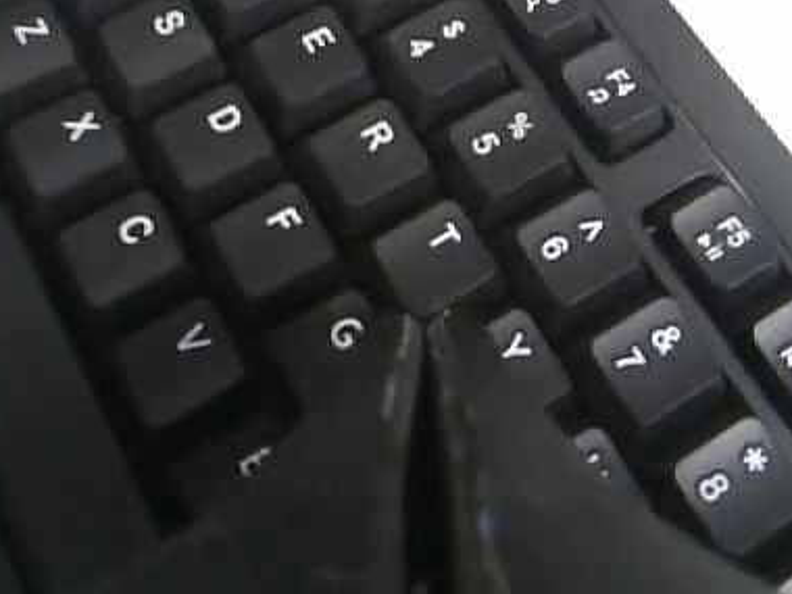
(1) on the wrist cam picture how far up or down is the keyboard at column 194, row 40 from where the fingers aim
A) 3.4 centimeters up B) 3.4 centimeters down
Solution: A) 3.4 centimeters up
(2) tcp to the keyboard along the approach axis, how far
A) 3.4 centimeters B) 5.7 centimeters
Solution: B) 5.7 centimeters
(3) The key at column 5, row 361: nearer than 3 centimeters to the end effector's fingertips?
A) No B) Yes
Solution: A) No
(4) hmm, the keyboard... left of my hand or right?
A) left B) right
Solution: A) left
